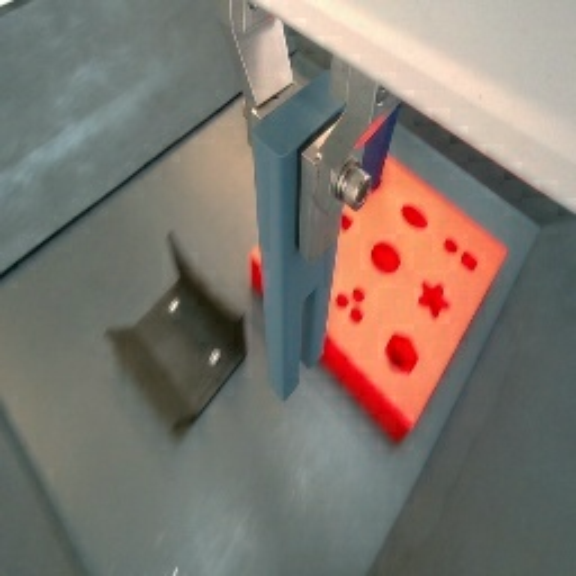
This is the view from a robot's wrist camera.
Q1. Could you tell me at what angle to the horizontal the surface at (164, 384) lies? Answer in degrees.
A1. 51

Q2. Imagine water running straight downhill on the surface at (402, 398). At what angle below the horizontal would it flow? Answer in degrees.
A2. 0

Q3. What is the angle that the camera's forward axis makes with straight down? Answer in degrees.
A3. 32

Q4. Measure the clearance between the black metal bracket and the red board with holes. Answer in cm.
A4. 9.1

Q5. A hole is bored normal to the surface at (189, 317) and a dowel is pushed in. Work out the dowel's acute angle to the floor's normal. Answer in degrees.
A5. 3

